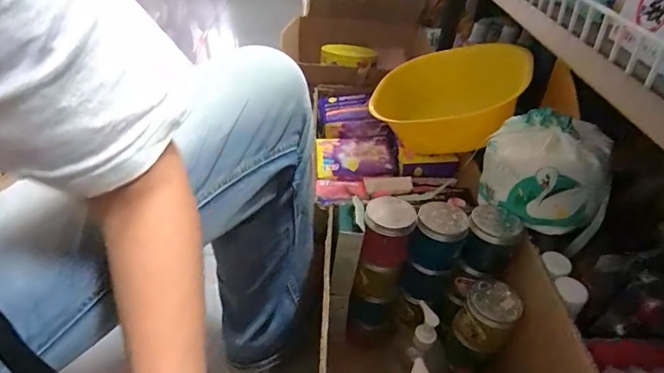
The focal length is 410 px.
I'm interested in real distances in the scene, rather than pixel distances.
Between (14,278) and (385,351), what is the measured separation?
0.486 metres

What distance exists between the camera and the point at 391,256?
0.552m

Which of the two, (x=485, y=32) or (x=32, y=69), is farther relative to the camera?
(x=485, y=32)

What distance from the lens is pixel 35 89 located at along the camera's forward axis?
207 mm

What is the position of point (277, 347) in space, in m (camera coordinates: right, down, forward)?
(-0.081, 0.242, 0.613)

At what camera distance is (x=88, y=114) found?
23.2 centimetres

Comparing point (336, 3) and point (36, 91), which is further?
point (336, 3)

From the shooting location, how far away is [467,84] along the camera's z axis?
811 millimetres

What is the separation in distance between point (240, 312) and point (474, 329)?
1.013 ft

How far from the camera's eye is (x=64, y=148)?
0.234 m

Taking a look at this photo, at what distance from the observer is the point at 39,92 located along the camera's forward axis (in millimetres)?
208

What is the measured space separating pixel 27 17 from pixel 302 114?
28.6 centimetres

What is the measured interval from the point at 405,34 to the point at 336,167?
0.542m

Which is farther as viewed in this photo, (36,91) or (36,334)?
(36,334)

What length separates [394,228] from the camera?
52.6 cm

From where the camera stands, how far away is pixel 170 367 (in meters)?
0.301

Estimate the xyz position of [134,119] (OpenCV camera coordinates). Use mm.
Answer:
(-121, -41, 255)

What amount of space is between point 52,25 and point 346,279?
459mm

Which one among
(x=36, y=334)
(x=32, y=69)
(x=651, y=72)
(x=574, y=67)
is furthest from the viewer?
(x=574, y=67)

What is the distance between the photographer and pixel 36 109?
8.35 inches

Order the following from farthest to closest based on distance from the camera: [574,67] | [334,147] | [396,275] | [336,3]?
1. [336,3]
2. [334,147]
3. [396,275]
4. [574,67]

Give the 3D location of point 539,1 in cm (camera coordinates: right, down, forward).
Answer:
(30.7, -27.3, 60.4)

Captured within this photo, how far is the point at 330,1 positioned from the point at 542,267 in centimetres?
89.9
